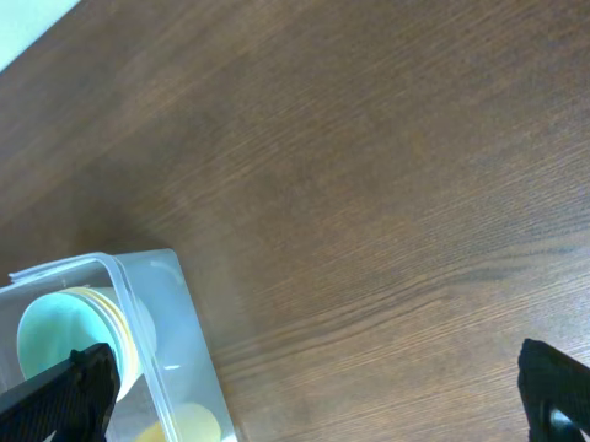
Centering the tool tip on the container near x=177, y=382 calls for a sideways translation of 0.112 metres left.
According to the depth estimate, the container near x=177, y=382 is 0.337 metres from the camera.
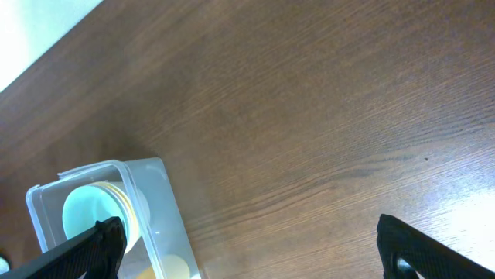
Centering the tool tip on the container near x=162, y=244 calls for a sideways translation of 0.111 metres left.
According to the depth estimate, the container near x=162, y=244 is 0.332 metres from the camera.
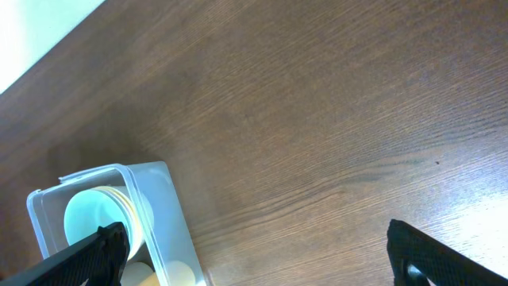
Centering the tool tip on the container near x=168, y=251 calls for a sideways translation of 0.110 metres left.
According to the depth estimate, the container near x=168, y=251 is 0.336 metres from the camera.
